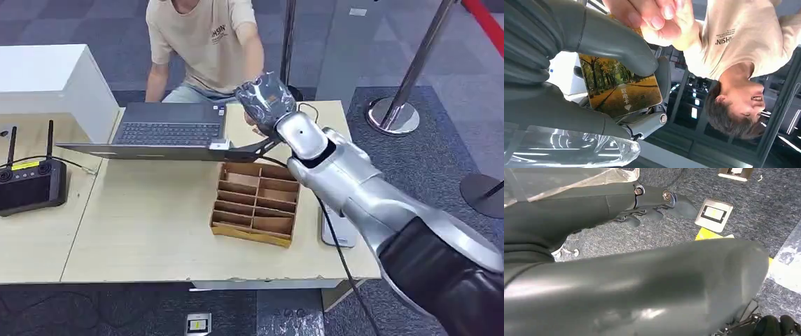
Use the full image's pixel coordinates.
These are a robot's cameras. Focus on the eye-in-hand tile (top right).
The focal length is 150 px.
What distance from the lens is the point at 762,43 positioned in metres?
0.613

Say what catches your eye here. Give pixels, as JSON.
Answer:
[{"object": "card", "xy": [621, 89]}]
